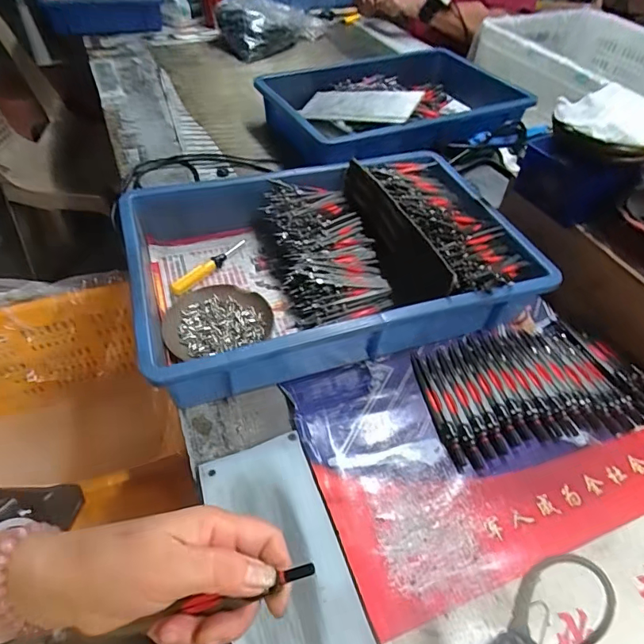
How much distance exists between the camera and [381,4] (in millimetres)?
1250

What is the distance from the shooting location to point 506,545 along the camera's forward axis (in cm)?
37.1

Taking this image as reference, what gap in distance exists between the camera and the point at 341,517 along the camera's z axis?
37.6 centimetres

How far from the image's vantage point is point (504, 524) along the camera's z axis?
0.382 meters

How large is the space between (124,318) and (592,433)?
2.307 ft

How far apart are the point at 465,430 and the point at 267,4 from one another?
3.935 feet

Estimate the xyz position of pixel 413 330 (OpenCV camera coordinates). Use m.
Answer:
(0.095, 0.009, 0.465)

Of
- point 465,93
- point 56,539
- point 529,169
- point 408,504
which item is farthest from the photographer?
point 465,93

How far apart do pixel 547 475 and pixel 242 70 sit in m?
1.043

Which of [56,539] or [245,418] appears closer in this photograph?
[56,539]

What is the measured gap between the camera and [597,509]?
15.62 inches

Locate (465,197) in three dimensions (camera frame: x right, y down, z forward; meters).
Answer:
(0.186, -0.162, 0.586)

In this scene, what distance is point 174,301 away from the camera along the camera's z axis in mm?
519

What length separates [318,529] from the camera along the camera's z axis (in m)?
0.364

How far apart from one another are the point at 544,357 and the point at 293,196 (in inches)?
14.06

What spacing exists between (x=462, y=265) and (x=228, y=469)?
12.25 inches

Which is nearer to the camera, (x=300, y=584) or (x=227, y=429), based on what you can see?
(x=300, y=584)

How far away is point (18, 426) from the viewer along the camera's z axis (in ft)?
2.677

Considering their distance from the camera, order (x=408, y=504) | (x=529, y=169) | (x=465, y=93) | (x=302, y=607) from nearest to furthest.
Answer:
(x=302, y=607) → (x=408, y=504) → (x=529, y=169) → (x=465, y=93)

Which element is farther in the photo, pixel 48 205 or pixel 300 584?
pixel 48 205

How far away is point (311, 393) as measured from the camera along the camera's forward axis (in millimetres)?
456

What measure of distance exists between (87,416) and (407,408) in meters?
0.634

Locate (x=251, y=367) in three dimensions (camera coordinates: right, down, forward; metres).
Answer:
(-0.062, 0.041, 0.401)
